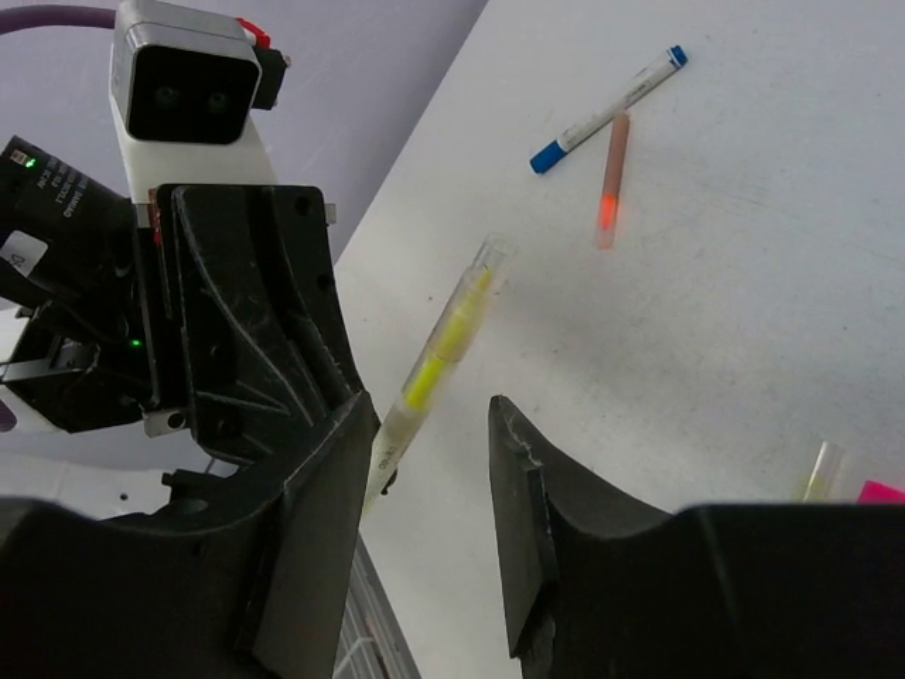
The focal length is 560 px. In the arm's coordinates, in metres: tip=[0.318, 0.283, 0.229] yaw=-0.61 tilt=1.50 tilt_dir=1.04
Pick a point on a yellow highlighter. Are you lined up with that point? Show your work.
Yellow highlighter: pixel (463, 314)
Going straight down, the gripper lands at: (429, 409)
Error right in the image: about 0.023 m
Error up in the image: about 0.015 m
Image right, in the arm's axes = (cos(yaw), sin(yaw)) = (cos(-0.61), sin(-0.61)) = (0.820, -0.573)
Image up, in the arm's axes = (-sin(yaw), cos(yaw)) = (0.573, 0.820)
Move = error right * image right + error up * image up = 0.023 * (0.820, -0.573) + 0.015 * (0.573, 0.820) = (0.027, -0.001) m
New position = tip + move = (0.318, 0.283) + (0.027, -0.001) = (0.345, 0.282) m
Distance to move = sqrt(0.027^2 + (-0.001)^2) = 0.027 m
Lined up (within 0.02 m)? 0.027 >= 0.02, so no
